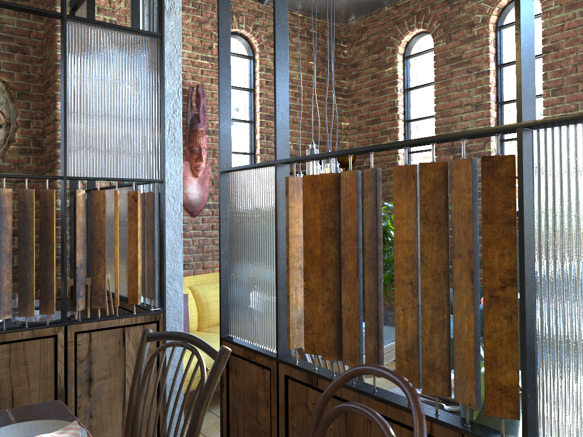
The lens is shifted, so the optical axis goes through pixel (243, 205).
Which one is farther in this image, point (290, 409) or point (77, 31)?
point (77, 31)

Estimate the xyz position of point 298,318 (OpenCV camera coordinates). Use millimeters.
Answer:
(159, 330, 1462)

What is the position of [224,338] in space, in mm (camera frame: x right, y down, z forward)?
(-66, 466, 1755)

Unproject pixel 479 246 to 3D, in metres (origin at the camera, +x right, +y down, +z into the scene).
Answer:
(1.95, 0.34, 4.16)

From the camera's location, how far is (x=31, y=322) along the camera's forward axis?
2460 mm

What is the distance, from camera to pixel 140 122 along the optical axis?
224cm

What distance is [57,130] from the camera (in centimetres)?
339

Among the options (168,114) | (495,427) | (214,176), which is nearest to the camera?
(495,427)

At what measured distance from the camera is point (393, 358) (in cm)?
298

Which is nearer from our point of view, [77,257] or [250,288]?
[250,288]

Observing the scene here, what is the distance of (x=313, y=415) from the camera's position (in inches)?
48.9

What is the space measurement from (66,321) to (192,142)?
246 centimetres

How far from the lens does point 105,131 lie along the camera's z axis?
7.06ft

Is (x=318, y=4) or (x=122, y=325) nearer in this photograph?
(x=122, y=325)

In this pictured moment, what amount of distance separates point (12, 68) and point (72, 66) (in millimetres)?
1813

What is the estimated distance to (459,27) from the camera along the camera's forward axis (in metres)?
4.31

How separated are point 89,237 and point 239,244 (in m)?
1.66

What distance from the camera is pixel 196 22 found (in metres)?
4.42

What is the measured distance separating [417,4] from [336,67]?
1008 millimetres

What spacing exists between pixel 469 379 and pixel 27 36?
367 cm

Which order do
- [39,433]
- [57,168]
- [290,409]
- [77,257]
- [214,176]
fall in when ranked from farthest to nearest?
[214,176]
[57,168]
[77,257]
[290,409]
[39,433]

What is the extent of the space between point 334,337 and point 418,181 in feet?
1.57

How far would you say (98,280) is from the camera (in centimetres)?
212
